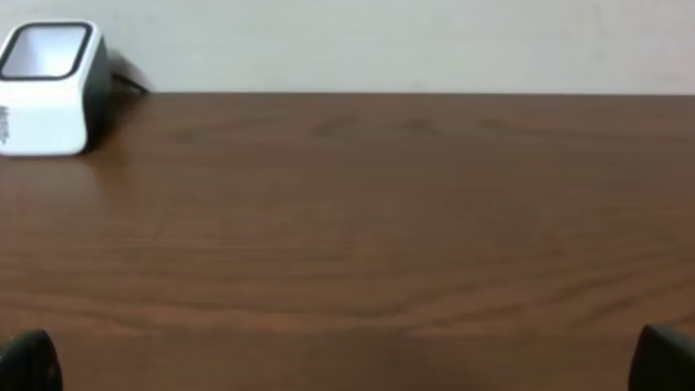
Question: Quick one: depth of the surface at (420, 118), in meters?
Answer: The camera is 0.558 m from the surface at (420, 118).

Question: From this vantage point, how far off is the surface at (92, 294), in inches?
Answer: Maybe 13.3 in.

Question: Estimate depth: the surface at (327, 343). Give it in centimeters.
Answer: 31.2 cm, roughly.

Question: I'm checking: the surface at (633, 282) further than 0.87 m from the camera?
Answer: nope

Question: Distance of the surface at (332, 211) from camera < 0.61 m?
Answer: yep

